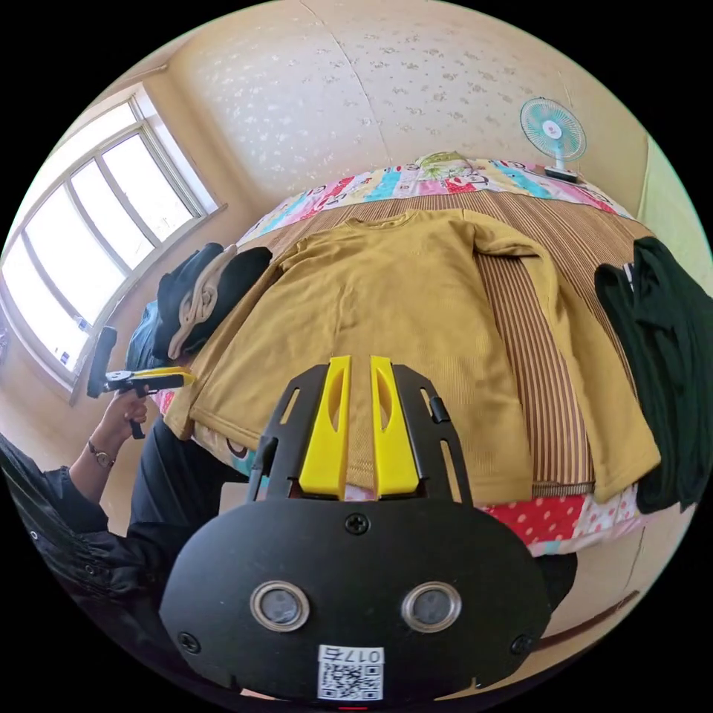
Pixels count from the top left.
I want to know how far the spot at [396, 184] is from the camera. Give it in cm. 87.9cm
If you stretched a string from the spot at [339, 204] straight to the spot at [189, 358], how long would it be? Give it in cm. 97.2cm
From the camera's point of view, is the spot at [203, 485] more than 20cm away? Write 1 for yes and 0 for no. 1
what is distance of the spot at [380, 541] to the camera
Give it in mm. 41mm
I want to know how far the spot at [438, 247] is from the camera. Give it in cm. 33.0cm
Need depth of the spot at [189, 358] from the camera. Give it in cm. 53.6cm
